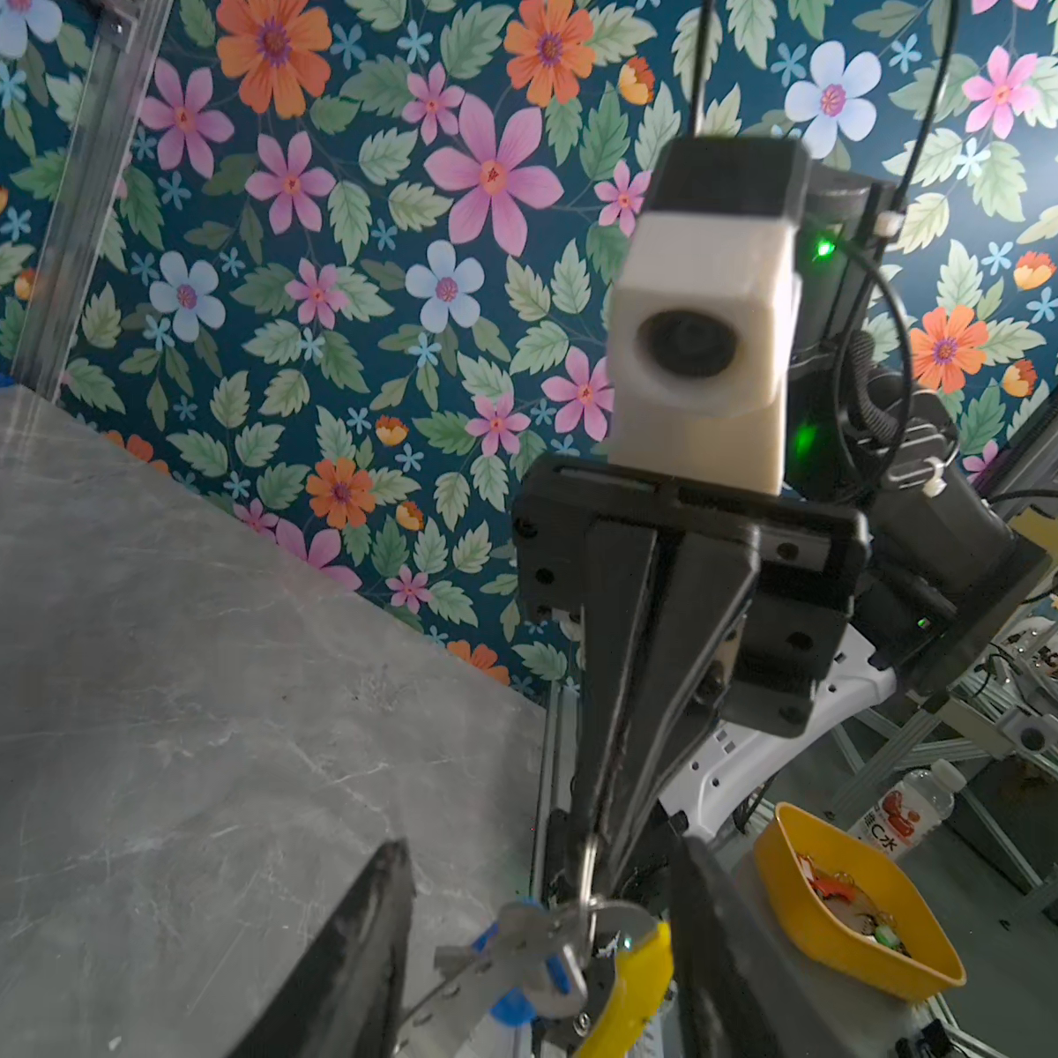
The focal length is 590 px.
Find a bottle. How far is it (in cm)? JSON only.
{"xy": [917, 802], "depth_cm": 82.6}
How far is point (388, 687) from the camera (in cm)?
61.8
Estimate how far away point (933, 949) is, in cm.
71.2
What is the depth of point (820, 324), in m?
0.215
